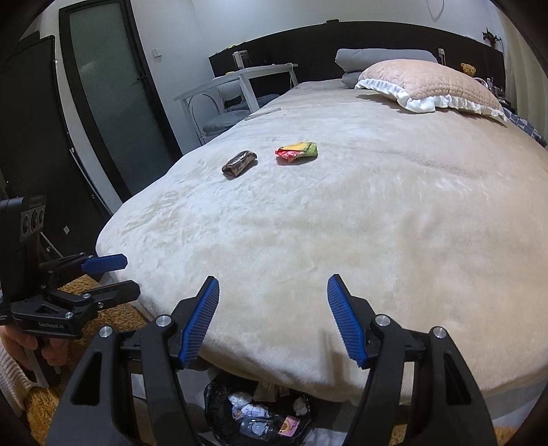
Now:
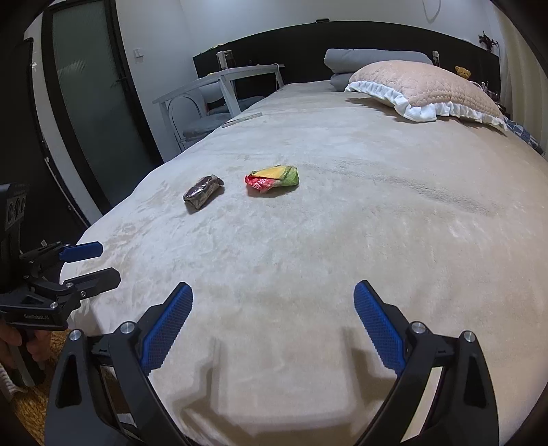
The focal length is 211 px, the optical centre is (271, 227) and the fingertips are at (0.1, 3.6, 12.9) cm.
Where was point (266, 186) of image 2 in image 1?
[293, 156]
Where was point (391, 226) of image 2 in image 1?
[388, 179]
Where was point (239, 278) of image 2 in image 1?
[277, 212]
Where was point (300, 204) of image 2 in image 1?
[319, 168]
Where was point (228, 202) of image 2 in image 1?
[262, 170]
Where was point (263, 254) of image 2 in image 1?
[293, 198]
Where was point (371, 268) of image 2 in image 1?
[373, 204]
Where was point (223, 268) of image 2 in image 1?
[263, 208]
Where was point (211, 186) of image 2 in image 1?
[247, 158]
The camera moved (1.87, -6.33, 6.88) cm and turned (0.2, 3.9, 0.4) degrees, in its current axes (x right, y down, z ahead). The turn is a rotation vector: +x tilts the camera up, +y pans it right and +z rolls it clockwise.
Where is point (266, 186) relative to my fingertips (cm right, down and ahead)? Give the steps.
In image 1: (293, 156)
Lens distortion: too large to triangulate
Depth: about 26.3 cm
Right of the camera = (x - centre x) * depth / focal length = (266 - 271) * 26.3 / 211 = -0.6 cm
Down from the camera = (y - centre y) * depth / focal length = (186 - 227) * 26.3 / 211 = -5.1 cm
From the fingertips = (right, down, depth) - fingertips = (-0.6, -5.1, 26.3) - (0.1, 3.6, 12.9) = (-0.7, -8.7, 13.4) cm
Would the fingertips close on that exact spot? no
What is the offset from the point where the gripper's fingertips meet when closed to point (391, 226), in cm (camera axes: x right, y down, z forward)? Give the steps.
In image 1: (388, 179)
Lens distortion: too large to triangulate
Depth: about 19.2 cm
Right of the camera: about 12.4 cm
Down from the camera: about -0.2 cm
From the fingertips = (right, down, depth) - fingertips = (12.4, -0.2, 19.2) - (0.1, 3.6, 12.9) = (12.3, -3.8, 6.3) cm
Would the fingertips close on that exact spot? no
